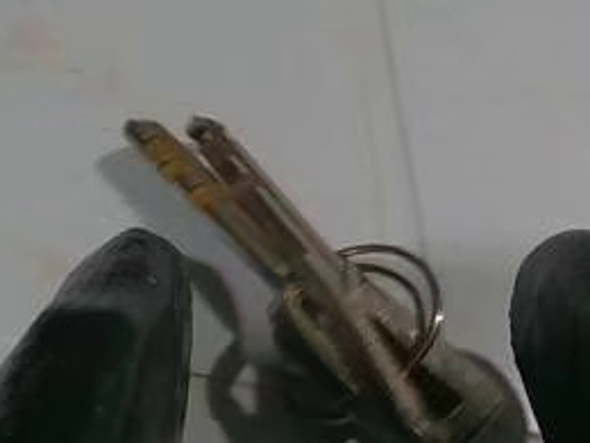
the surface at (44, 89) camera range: 124 mm.
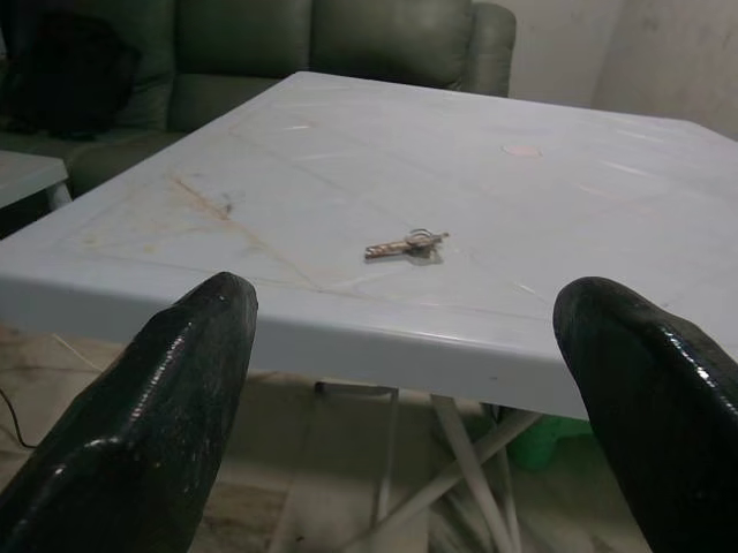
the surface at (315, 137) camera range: 536 mm.
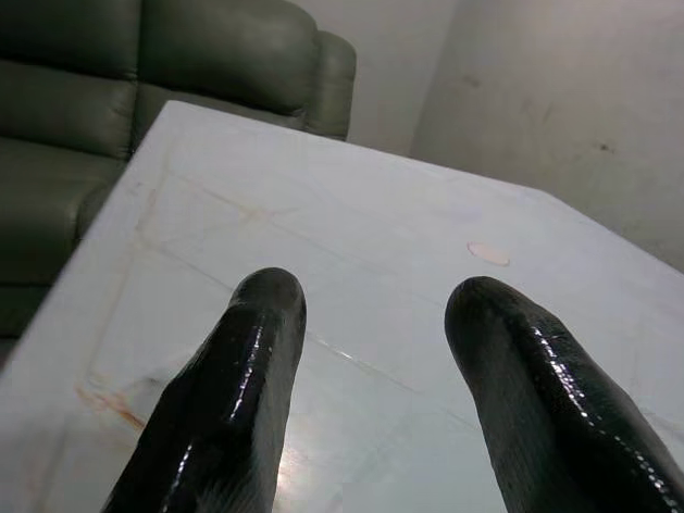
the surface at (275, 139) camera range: 742 mm.
